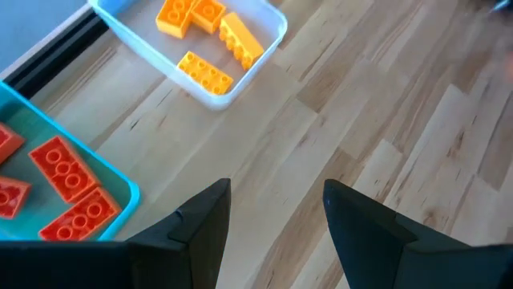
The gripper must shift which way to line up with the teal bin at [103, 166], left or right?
left

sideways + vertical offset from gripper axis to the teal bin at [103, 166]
left: 7.2 in and down: 2.5 in

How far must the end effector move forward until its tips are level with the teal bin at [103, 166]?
about 6.4 in

